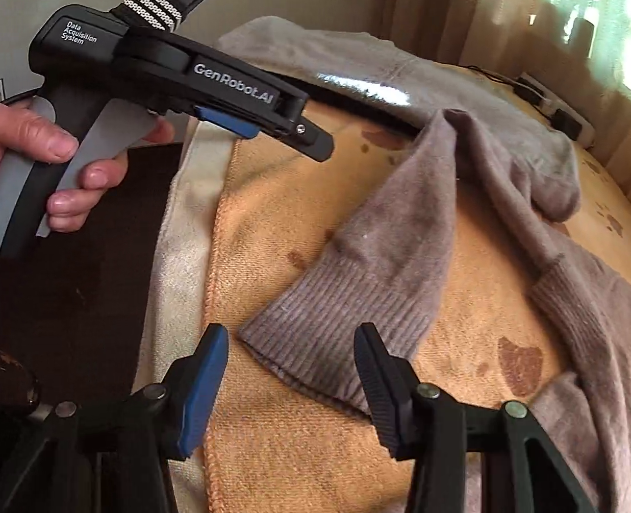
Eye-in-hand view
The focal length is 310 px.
**Question:** Nearer to camera: pixel (x=112, y=195), or pixel (x=267, y=508)? Answer in JSON.
**Answer:** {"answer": "pixel (x=267, y=508)"}

**Question:** If I'm looking through this camera, how far away is the grey-brown knit sleeve at pixel (x=399, y=219)? Give it in cm. Answer in JSON.
**Answer:** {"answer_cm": 18.1}

**Question:** Where along the depth axis is pixel (x=330, y=55), counting from the camera? Give it in cm. Answer in JSON.
**Answer:** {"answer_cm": 30.7}

